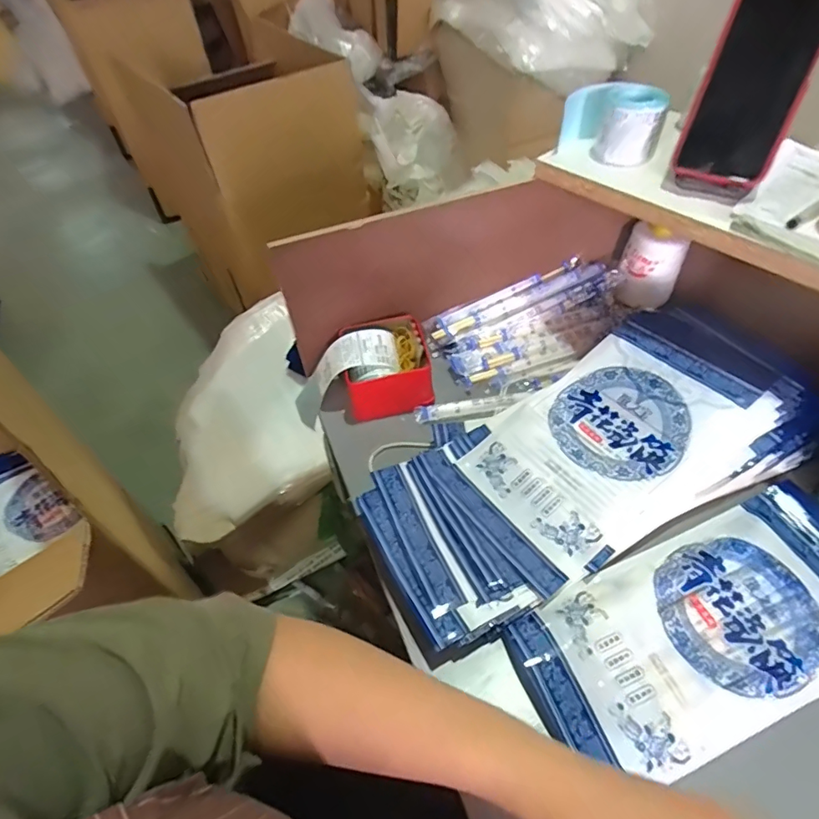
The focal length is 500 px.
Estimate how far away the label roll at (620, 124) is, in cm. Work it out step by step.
Endpoints: (561, 124), (664, 124)
Real size ≈ 10.7 cm
Size in pixels = 664 - 561 = 103 px
Distance = focal length · real size / size in pixels = 500 · 10.7 / 103 = 51.9 cm
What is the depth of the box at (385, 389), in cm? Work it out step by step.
Endpoints: (376, 320), (395, 416)
Real size ≈ 11.4 cm
Size in pixels = √((395 - 376)² + (416 - 320)²) = 98 px
Distance = focal length · real size / size in pixels = 500 · 11.4 / 98 = 58.2 cm
